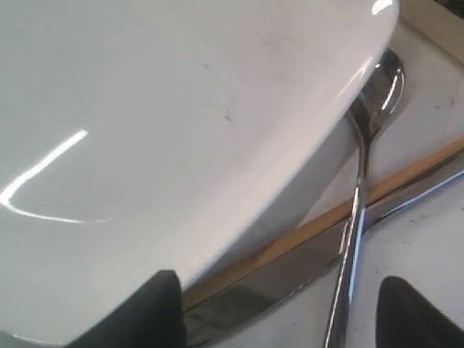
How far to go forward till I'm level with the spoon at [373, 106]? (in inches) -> 4.9
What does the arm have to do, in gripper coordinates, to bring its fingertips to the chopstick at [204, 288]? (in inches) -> left: 1.3, down: 0.9, forward: 2.1
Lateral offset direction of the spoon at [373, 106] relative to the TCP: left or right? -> right
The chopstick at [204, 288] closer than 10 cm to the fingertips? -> yes
